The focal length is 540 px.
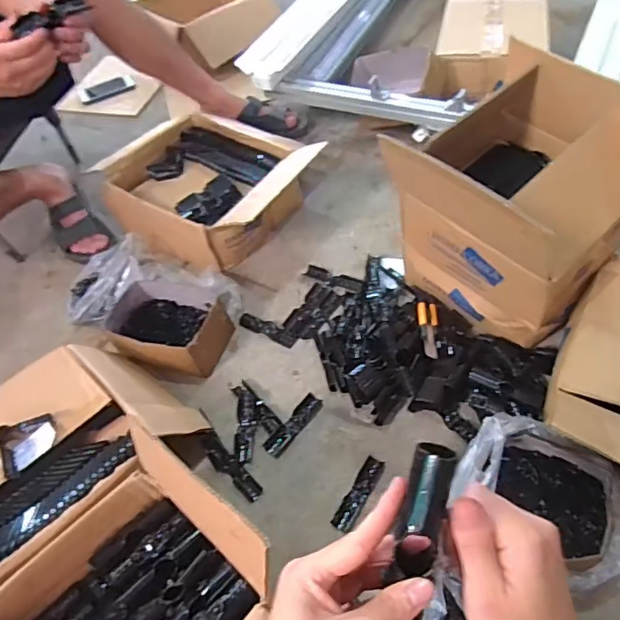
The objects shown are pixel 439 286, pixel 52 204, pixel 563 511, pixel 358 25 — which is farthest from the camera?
pixel 358 25

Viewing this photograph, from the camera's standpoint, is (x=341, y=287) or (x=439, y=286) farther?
(x=341, y=287)

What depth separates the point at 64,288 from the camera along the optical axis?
1346mm

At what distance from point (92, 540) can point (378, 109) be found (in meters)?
1.067

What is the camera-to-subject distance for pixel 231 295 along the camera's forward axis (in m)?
1.169

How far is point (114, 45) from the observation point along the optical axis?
125.1 centimetres

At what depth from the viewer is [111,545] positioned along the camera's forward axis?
822 millimetres

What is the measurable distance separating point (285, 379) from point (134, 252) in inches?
17.51

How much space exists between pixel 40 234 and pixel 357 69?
866 mm

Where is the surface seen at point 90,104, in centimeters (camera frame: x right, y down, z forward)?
(-62.7, -59.2, 175.9)

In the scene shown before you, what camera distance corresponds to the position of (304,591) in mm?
315

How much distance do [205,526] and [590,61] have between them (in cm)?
121.2

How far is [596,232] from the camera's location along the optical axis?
77.3cm

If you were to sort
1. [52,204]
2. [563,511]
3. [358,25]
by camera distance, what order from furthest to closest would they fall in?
1. [358,25]
2. [52,204]
3. [563,511]

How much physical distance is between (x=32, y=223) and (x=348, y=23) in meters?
0.981

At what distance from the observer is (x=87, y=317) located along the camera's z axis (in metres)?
1.206

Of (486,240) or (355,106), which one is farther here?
(355,106)

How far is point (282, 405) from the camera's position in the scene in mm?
995

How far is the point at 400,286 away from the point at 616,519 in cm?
58.2

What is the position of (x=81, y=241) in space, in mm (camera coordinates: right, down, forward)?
(-503, -148, 1329)

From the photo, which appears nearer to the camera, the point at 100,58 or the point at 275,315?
the point at 275,315

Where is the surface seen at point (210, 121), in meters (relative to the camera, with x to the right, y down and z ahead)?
(-0.227, -0.441, 1.382)

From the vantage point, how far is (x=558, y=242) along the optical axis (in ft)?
2.492
